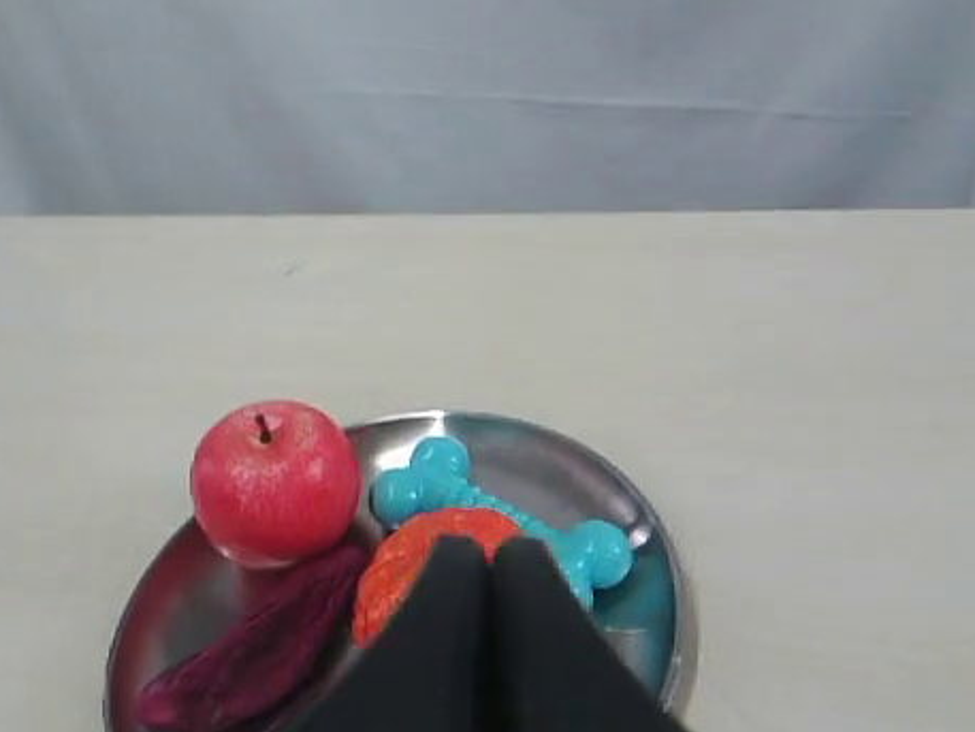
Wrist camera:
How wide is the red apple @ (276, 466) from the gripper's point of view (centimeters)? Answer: I'd put it at 8.0 cm.
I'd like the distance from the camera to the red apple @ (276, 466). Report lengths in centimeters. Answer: 48.8 cm.
